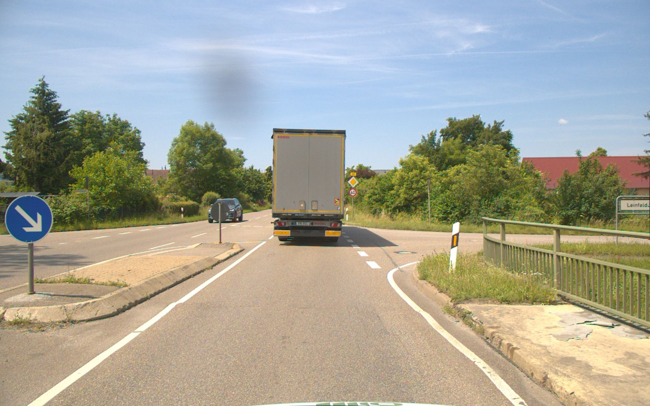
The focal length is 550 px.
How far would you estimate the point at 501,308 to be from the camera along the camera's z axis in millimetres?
7055

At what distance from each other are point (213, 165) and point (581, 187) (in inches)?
1875

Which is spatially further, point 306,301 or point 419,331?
point 306,301

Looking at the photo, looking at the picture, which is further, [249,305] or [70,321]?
[249,305]

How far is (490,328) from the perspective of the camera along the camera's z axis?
6.11 m

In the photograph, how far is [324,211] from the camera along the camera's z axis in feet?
61.5

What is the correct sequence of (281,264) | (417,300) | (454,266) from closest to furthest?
(417,300) → (454,266) → (281,264)

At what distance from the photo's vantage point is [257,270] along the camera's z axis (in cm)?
1230

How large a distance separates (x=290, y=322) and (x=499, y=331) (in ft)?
8.34

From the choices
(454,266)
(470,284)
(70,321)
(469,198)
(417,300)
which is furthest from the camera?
(469,198)

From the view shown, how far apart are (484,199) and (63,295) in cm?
3104

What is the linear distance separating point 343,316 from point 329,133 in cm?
1206

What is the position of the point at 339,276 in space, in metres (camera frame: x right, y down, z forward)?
(0.20, 1.53, 11.48)

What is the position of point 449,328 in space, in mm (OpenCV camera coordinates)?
(1437, 1483, 6618)

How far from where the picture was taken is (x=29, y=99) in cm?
6388

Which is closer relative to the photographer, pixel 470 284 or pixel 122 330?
pixel 122 330

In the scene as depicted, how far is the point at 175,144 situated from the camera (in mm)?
70554

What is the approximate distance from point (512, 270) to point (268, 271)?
5454 mm

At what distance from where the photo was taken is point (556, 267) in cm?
776

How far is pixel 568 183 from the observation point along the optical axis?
31230mm

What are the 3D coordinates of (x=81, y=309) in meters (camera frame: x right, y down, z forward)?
(-3.09, 1.30, 6.78)

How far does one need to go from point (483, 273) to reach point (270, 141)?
10927 millimetres

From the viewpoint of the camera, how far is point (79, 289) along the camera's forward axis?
767cm
